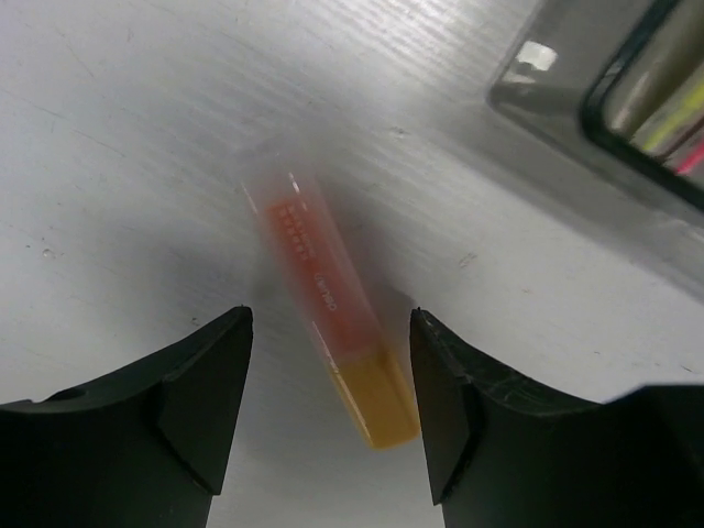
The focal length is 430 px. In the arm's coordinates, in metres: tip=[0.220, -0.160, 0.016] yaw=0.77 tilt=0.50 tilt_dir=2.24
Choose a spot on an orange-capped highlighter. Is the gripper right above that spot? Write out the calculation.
Orange-capped highlighter: at (284, 195)
Where the gripper would land: (328, 316)
Error right in the picture ≈ -0.013 m
Error up in the picture ≈ 0.042 m
Picture right, in the arm's axes = (cos(yaw), sin(yaw)) = (cos(0.77), sin(0.77)) = (0.718, 0.696)
Picture up, in the arm's axes = (-sin(yaw), cos(yaw)) = (-0.696, 0.718)
Move = error right · picture right + error up · picture up = -0.013 · (0.718, 0.696) + 0.042 · (-0.696, 0.718) = (-0.039, 0.021) m
Goal = tip + move = (0.220, -0.160) + (-0.039, 0.021) = (0.181, -0.139) m
Length of the move = √((-0.039)² + 0.021²) = 0.044 m
Lined up (within 0.02 m)? 0.044 ≥ 0.02, so no
